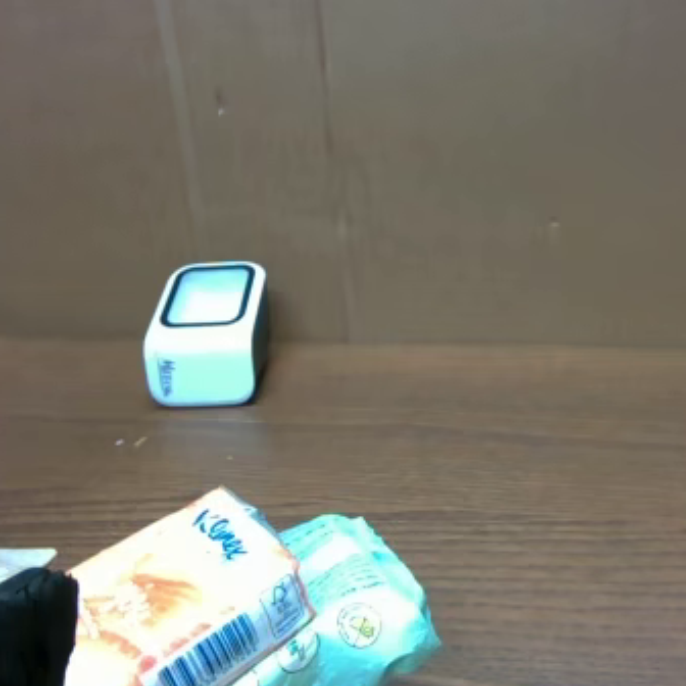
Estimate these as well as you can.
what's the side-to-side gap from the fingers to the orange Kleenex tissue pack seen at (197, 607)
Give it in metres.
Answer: left by 0.052
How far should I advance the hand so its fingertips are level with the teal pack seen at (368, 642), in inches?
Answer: 2.6
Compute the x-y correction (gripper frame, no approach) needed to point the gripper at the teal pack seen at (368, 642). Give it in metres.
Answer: left by 0.007, down by 0.079
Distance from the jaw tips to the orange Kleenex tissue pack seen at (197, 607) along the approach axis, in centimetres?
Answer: 6.1
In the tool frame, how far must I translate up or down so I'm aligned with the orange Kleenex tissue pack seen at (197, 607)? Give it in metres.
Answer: down by 0.061
